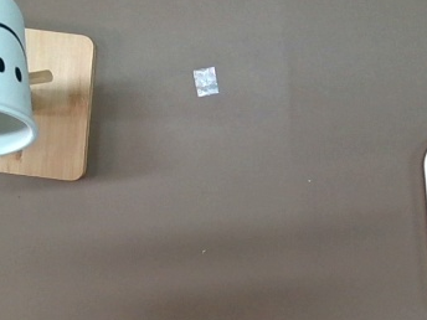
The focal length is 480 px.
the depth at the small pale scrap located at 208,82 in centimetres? 55.3 centimetres
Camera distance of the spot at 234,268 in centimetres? 55.6 centimetres
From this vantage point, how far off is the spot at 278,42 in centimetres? 55.1 centimetres
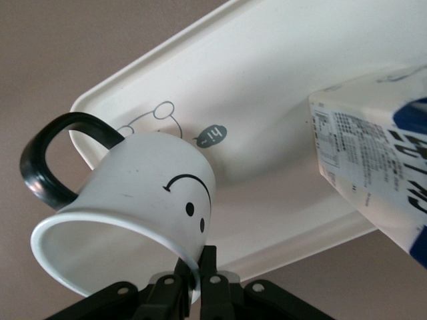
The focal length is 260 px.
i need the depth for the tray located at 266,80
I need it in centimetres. 20.1 centimetres
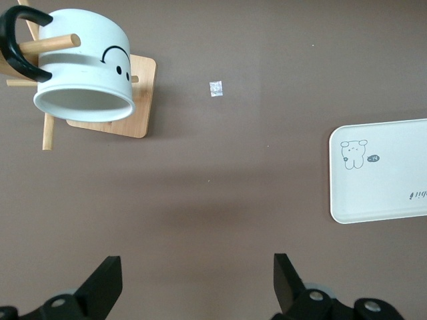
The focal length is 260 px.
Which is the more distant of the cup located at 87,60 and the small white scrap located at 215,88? The small white scrap
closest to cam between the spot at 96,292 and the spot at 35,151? The spot at 96,292
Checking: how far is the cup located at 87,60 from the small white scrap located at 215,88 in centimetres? 32.3 centimetres
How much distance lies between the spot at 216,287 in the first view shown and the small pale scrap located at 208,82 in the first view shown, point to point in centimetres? 23.7 centimetres
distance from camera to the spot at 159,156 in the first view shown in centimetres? 55.6 centimetres
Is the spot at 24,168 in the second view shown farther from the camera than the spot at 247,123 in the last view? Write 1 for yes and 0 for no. 0
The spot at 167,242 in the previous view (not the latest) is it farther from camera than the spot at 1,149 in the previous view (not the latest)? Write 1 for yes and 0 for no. 0
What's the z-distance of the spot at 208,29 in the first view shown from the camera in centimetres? 55.2 centimetres
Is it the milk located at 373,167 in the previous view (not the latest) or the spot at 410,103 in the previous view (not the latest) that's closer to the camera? The spot at 410,103 in the previous view (not the latest)
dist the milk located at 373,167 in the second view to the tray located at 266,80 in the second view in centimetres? 10.2 centimetres
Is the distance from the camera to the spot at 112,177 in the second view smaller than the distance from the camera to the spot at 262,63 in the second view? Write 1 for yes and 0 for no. 1
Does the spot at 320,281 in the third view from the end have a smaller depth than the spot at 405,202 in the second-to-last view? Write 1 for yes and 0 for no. 0
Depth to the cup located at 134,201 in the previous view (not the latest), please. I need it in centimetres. 12.2 centimetres
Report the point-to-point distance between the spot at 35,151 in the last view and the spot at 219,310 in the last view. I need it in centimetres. 54.1 centimetres
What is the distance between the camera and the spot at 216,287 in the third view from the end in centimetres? 55.7 centimetres
